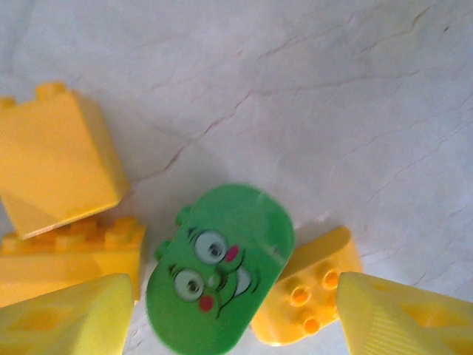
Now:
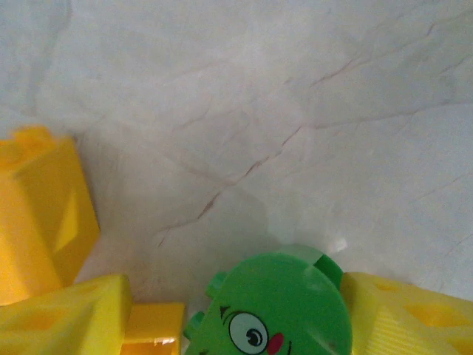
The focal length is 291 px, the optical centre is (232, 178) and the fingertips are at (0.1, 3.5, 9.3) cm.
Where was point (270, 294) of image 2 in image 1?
[230, 215]
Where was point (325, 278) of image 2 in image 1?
[274, 200]
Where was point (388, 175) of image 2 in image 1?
[321, 135]
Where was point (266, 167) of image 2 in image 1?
[222, 126]
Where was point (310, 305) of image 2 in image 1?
[261, 221]
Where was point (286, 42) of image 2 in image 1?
[237, 21]
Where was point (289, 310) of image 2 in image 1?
[244, 226]
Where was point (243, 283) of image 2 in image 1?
[208, 208]
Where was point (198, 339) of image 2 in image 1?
[167, 257]
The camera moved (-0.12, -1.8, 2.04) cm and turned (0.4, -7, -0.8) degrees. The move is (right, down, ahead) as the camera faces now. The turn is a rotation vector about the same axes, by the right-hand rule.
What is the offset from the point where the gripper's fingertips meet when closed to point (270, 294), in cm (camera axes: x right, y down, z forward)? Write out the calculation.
Match in image 1: (230, 215)
Lens distortion: small
Corrected for the turn = (230, 215) rotated by (-0.4, 7, 0.8) degrees = (265, 218)
Disparity in y = 218 − 294 = -76 px
Pixels from centre = 218 − 178 = 40 px
Depth = (focal length × move down − pixels from centre × move ahead) / disparity = (291 × (-1.8) − 40 × 2.04) / (-76) = (-523.8 − 81.6) / (-76) = -605.4 / (-76) = 8.0 cm
Right of the camera = (x − centre x) × depth / focal length = (270 − 232) × 8.0 / 291 = 1.0 cm
Down from the camera = (y − centre y) × depth / focal length = (294 − 178) × 8.0 / 291 = 3.2 cm
Offset = (right, down, depth) − fingertips = (1.0, 3.2, 8.0) − (0.1, 3.5, 9.3) = (0.9, -0.3, -1.3) cm
If I closed now, would that point be between the fingertips? yes
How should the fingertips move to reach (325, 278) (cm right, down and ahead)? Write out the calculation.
Match in image 1: (274, 200)
Lens distortion: small
Corrected for the turn = (274, 200) rotated by (-0.4, 7, 0.8) degrees = (311, 203)
Disparity in y = 203 − 278 = -75 px
Pixels from centre = 203 − 178 = 25 px
Depth = (focal length × move down − pixels from centre × move ahead) / disparity = (291 × (-1.8) − 25 × 2.04) / (-75) = (-523.8 − 51) / (-75) = -574.8 / (-75) = 7.7 cm
Right of the camera = (x − centre x) × depth / focal length = (325 − 232) × 7.7 / 291 = 2.5 cm
Down from the camera = (y − centre y) × depth / focal length = (278 − 178) × 7.7 / 291 = 2.6 cm
Offset = (right, down, depth) − fingertips = (2.5, 2.6, 7.7) − (0.1, 3.5, 9.3) = (2.4, -0.9, -1.6) cm
If I closed now, would that point be between the fingertips? maybe
